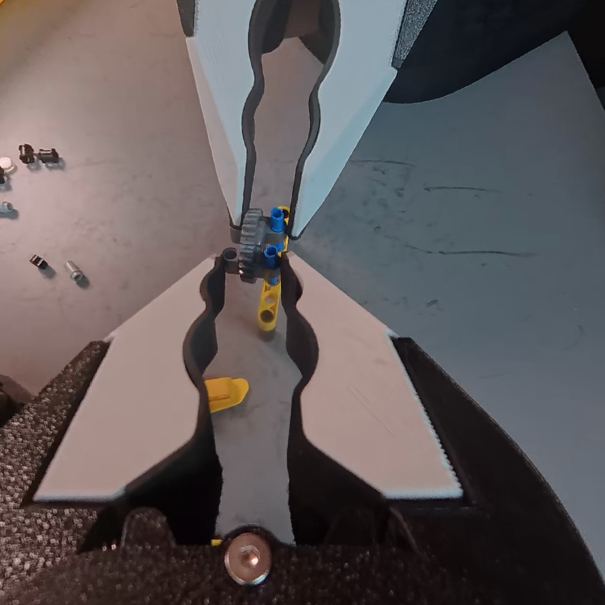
[request] From the camera, how far is the dark grey gear seen at (251, 238)?
[reply] In camera coordinates, the dark grey gear seen at (251, 238) has a depth of 5.7 in.
[request] Is the grey worktop seen at (507, 290) in excess of 4 in from the lens? Answer yes or no.
[reply] yes
[request] How far off is the point at (270, 446) from whoever took this picture?
[reply] In camera coordinates, the point at (270, 446) has a depth of 6.4 in.
[request] Please compute the straight-line distance between the point at (116, 315) and the dark grey gear seen at (251, 238).
[reply] The segment joining the point at (116, 315) and the dark grey gear seen at (251, 238) has a length of 3.2 in.
